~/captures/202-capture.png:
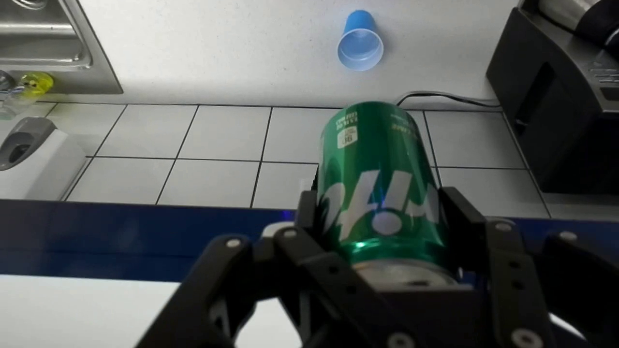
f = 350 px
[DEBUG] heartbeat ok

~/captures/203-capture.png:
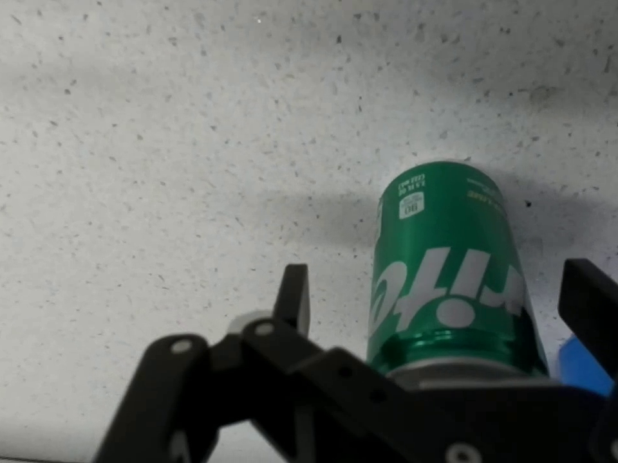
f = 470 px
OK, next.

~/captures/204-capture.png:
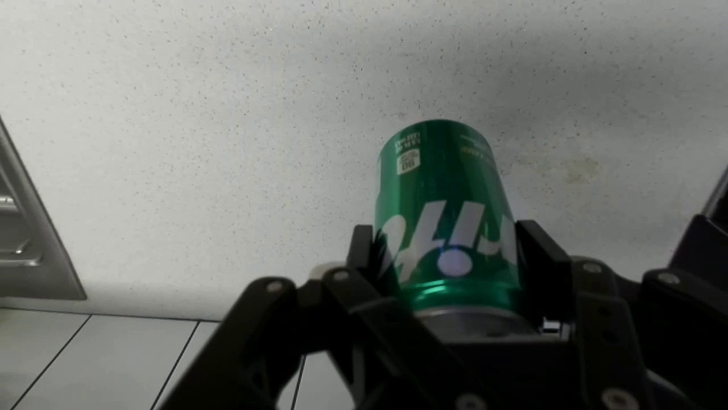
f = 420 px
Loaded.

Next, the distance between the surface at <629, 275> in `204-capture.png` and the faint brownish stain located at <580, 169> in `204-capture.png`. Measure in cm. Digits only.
19.9
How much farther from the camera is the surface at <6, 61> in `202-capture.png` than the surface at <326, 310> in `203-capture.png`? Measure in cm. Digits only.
62.9
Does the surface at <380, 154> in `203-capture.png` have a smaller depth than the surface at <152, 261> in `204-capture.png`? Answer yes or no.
yes
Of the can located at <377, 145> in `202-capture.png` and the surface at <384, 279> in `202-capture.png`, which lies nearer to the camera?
surface at <384, 279> in `202-capture.png`
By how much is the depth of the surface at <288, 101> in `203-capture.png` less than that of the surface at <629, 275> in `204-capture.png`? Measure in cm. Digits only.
40.5
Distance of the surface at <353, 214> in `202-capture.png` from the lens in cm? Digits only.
13.2
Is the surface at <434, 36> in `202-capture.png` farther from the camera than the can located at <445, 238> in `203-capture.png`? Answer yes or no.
yes
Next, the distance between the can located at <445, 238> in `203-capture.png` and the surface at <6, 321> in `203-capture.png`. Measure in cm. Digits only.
30.1
